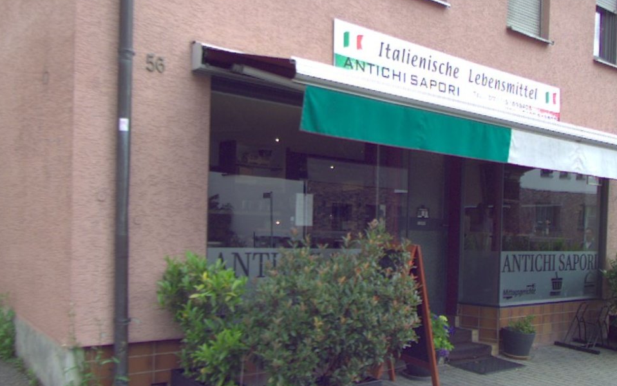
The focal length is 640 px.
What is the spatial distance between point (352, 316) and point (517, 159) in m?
2.37

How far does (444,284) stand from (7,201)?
17.4ft

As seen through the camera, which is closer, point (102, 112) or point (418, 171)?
point (102, 112)

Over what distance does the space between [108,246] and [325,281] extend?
5.34ft

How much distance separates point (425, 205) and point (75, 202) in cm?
475

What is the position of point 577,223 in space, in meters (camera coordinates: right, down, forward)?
(4.11, 0.46, 10.00)

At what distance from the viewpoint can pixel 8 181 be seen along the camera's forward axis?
5.93 metres

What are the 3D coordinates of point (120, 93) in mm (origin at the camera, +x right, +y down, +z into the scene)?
(-1363, -687, 4646)

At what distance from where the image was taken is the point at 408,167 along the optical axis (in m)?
7.92

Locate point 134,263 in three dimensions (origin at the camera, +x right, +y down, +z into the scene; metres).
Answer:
(-1.31, 0.51, 4.73)

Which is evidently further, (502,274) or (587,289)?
(587,289)

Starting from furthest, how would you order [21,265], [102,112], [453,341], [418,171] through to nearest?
[418,171]
[453,341]
[21,265]
[102,112]

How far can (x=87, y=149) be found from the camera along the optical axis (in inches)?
179

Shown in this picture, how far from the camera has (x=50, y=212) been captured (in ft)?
16.0

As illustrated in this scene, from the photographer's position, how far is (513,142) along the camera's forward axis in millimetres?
5613

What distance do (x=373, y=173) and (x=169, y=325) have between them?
3.33 m

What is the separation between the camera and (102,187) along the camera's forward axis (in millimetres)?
4591

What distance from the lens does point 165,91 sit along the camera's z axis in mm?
4945

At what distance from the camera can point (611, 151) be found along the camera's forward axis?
6.75 m

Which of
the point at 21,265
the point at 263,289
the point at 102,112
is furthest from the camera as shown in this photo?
the point at 21,265

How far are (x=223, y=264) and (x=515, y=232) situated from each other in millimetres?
7355

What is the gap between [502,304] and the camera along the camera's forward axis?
785 cm

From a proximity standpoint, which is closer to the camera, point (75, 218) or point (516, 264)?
point (75, 218)
